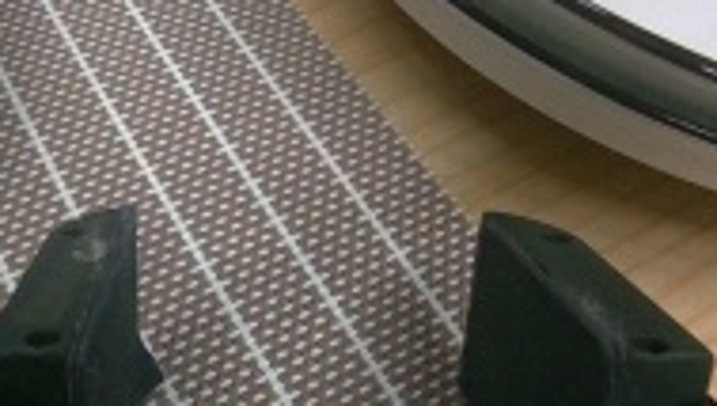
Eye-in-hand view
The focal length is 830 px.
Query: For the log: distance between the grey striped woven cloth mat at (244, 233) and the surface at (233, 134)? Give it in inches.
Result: 0.7 inches
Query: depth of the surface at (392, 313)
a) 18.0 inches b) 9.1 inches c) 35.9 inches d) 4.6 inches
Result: d) 4.6 inches
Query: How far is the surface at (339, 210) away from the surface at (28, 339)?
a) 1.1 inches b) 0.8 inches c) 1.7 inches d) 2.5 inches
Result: d) 2.5 inches
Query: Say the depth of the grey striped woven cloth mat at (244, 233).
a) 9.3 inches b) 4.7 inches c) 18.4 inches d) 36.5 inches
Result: b) 4.7 inches
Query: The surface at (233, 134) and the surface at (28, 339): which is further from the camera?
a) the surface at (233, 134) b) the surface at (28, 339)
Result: a) the surface at (233, 134)
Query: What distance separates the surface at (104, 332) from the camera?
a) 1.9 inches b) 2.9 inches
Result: b) 2.9 inches
